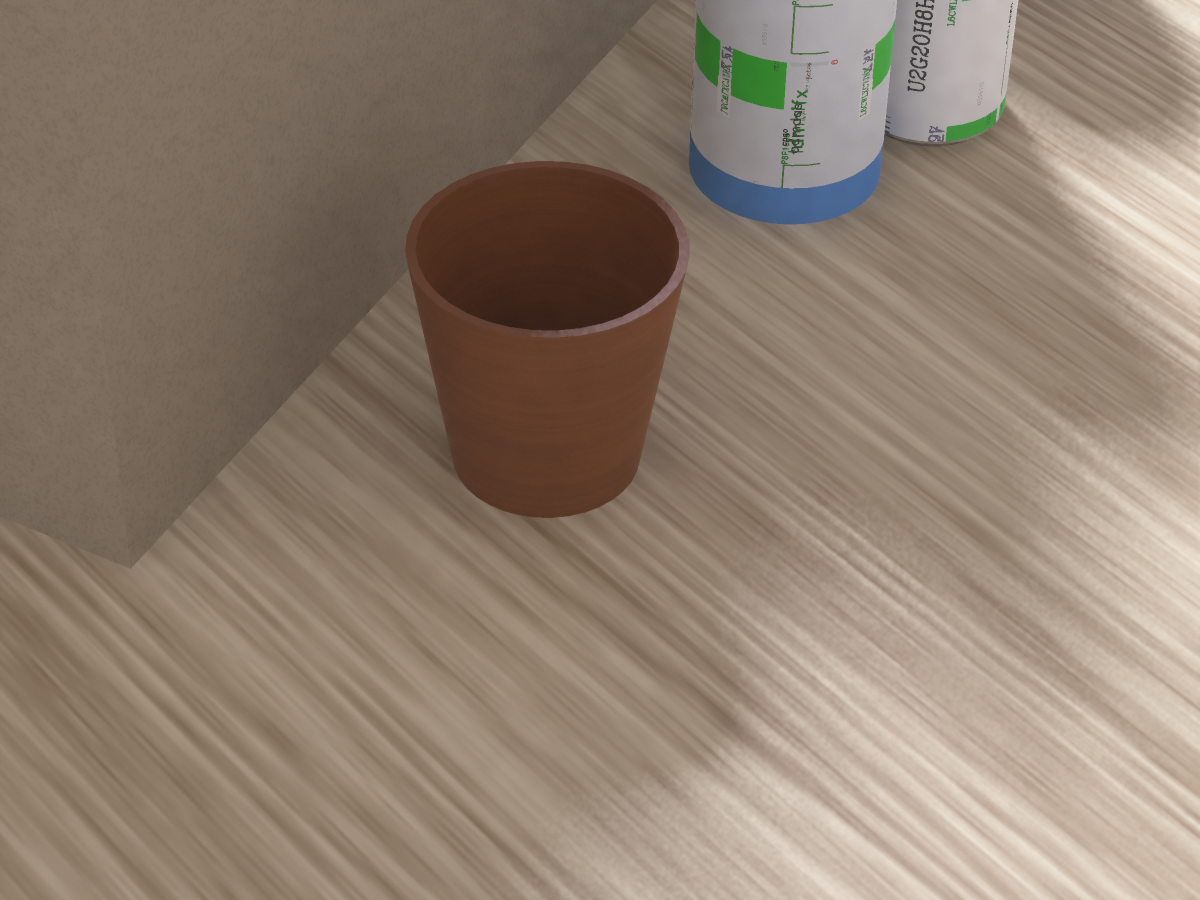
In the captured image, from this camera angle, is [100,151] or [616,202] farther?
[616,202]

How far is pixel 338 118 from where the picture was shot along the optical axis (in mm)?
920

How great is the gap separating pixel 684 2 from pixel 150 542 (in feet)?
1.08

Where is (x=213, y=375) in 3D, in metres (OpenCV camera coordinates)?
(-0.113, -0.022, 0.902)

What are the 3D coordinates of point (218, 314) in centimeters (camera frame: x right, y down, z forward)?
(-11.0, -3.9, 89.2)

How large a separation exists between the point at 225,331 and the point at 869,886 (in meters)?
0.25

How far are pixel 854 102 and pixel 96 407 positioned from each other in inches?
11.00

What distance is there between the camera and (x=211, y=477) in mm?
922

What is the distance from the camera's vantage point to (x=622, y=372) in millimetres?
873

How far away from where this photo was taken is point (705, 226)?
1.02m

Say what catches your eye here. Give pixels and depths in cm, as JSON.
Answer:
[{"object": "cup", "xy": [555, 273], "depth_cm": 92.9}]

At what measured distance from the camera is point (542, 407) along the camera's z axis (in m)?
0.87

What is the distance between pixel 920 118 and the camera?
1042 millimetres

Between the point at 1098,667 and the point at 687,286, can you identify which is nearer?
the point at 1098,667

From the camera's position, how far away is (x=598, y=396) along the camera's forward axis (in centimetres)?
87.5

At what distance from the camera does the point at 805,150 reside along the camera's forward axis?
1.00m

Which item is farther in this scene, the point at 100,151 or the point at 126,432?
the point at 126,432
